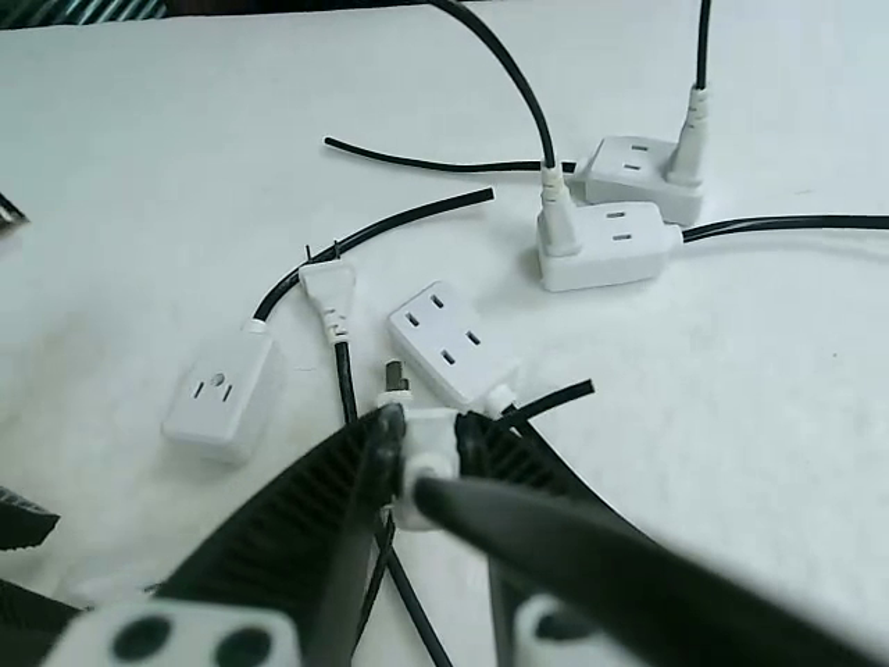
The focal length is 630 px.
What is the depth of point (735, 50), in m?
0.323
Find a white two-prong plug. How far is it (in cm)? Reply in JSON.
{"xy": [417, 448], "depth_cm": 12.2}
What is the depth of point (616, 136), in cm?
27.9
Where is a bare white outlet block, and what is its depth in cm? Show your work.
Pixel: (450, 343)
Opposite edges: (421, 376), (478, 321)
Apparent size = sqrt((478 - 421)**2 + (376 - 321)**2) = 79 px
Physical size ~ 3.0 cm
Distance = focal length * physical size / apparent size = 630 * 3.0 / 79 = 23.9 cm
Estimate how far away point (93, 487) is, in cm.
25.0
